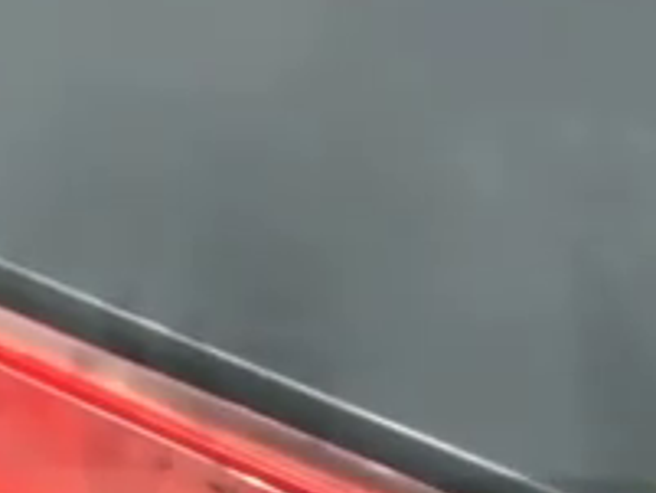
Prompt: Compare the depth of the spot at pixel (155, 269) and the spot at pixel (73, 24); which is closer to the camera?
Response: the spot at pixel (155, 269)

Prompt: Which of the spot at pixel (507, 380) or the spot at pixel (321, 34) is the shorter distance from the camera?
Response: the spot at pixel (507, 380)

Prompt: how about the spot at pixel (559, 475), is it farther than 100 millimeters from the camera
True or false?
Response: true

Prompt: Give the depth of the spot at pixel (380, 324) relative to the camera. Use mm.
Response: roughly 185 millimeters

